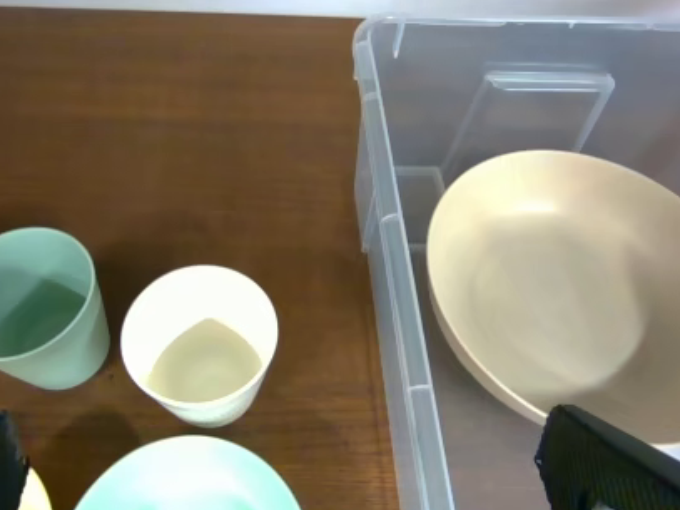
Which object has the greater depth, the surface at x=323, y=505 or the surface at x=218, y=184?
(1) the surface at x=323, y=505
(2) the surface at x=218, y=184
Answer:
2
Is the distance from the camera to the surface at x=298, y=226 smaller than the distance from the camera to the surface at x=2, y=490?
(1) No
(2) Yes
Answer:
1
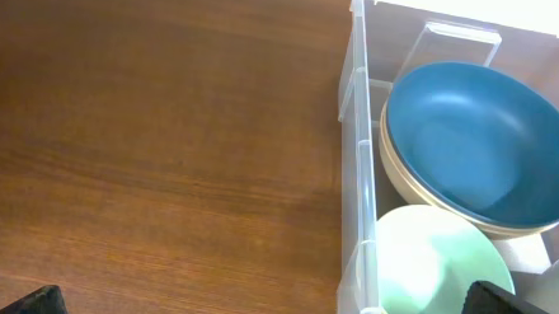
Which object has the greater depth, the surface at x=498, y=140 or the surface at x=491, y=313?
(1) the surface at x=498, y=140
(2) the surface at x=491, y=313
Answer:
1
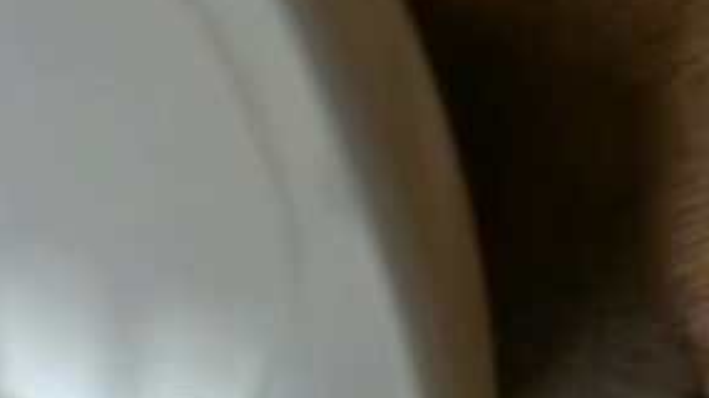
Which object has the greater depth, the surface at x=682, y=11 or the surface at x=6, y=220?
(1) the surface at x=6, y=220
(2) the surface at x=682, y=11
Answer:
1
